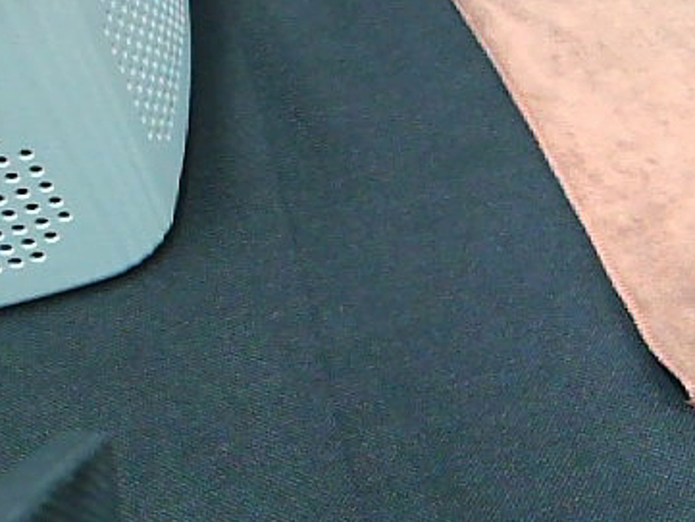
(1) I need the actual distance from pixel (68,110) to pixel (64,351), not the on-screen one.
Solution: about 12.5cm
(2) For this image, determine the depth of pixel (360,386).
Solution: about 42.2cm
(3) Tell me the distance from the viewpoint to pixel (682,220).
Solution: about 45.2cm
